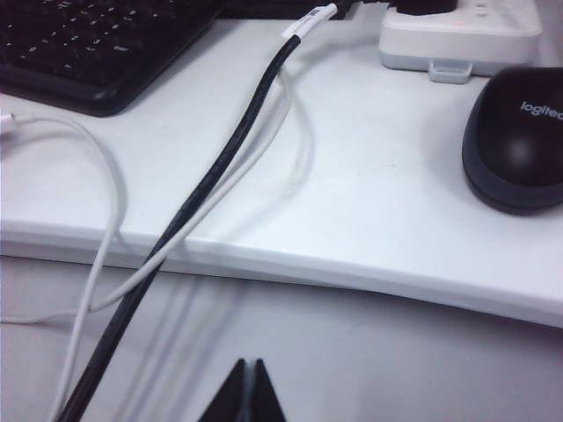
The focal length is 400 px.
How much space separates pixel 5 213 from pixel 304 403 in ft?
0.539

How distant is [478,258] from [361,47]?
0.186m

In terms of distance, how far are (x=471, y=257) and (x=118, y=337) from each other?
140 mm

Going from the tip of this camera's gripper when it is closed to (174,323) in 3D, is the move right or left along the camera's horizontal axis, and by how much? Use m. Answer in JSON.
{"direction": "left", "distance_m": 0.045}

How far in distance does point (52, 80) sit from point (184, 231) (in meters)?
0.147

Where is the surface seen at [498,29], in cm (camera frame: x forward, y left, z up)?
(22.8, -12.0, 10.2)

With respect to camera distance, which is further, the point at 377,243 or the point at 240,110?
the point at 240,110

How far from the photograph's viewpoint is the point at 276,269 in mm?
170

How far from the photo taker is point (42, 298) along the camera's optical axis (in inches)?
8.09

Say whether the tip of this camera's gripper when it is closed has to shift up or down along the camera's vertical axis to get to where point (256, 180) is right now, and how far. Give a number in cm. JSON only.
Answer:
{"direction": "up", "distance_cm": 5.1}

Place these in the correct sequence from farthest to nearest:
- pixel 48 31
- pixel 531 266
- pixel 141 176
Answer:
pixel 48 31, pixel 141 176, pixel 531 266

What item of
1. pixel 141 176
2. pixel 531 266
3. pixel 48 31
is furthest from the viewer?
pixel 48 31

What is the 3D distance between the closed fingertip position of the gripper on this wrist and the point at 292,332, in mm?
92

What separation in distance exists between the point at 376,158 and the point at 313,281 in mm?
73

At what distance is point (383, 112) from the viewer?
0.229 m

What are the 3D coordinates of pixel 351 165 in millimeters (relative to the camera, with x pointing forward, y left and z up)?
(200, -32, 22)

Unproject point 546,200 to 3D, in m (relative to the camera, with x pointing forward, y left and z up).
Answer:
(0.163, -0.105, 0.004)

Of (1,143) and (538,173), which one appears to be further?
(1,143)

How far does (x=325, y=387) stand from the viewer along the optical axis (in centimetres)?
16.8

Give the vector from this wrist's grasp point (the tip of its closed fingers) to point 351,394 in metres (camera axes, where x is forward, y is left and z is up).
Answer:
(0.069, -0.036, -0.039)

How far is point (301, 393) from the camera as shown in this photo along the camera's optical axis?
0.547 feet

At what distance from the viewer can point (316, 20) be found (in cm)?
25.9

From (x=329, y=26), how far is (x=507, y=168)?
0.203 meters

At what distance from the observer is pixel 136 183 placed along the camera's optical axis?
20.0 centimetres

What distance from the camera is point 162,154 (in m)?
0.215

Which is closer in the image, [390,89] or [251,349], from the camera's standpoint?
[251,349]

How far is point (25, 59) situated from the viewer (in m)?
0.255
